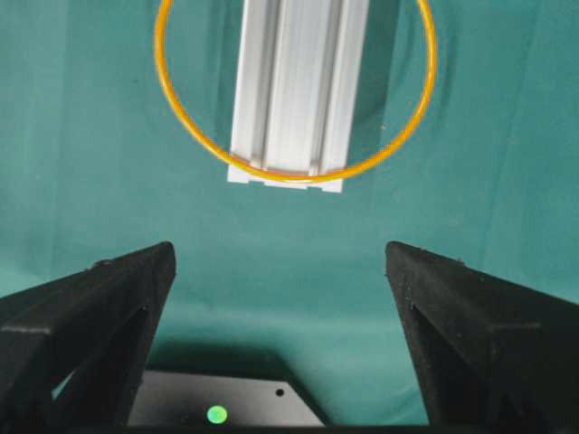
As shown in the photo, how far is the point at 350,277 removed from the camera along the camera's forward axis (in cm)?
36.3

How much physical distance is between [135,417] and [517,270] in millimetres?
257

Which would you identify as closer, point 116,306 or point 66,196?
point 116,306

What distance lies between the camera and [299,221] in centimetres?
35.0

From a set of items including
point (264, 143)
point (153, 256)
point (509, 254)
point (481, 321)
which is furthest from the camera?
point (509, 254)

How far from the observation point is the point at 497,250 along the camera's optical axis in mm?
365

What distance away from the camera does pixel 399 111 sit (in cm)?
33.4

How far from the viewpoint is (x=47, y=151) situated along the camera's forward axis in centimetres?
32.4

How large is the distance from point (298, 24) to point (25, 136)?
0.525 ft

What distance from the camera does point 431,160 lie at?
1.130ft

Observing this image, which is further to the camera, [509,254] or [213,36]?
[509,254]

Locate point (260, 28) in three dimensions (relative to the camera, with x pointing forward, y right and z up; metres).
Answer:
(0.287, -0.013, 0.096)

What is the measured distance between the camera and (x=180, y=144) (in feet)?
1.08

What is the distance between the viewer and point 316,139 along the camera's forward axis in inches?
12.08

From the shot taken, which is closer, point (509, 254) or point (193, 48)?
point (193, 48)

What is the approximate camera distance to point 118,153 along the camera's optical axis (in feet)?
1.08

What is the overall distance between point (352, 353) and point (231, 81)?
186 mm

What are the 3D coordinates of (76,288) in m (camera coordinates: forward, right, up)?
(0.102, -0.036, -0.011)

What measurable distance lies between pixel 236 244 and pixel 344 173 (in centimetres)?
8.3

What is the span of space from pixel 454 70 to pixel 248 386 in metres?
0.22

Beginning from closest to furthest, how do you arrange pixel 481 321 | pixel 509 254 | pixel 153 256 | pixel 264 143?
1. pixel 481 321
2. pixel 153 256
3. pixel 264 143
4. pixel 509 254

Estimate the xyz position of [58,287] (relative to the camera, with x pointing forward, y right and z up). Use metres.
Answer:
(0.104, -0.040, -0.011)

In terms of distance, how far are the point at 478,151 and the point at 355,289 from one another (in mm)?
111
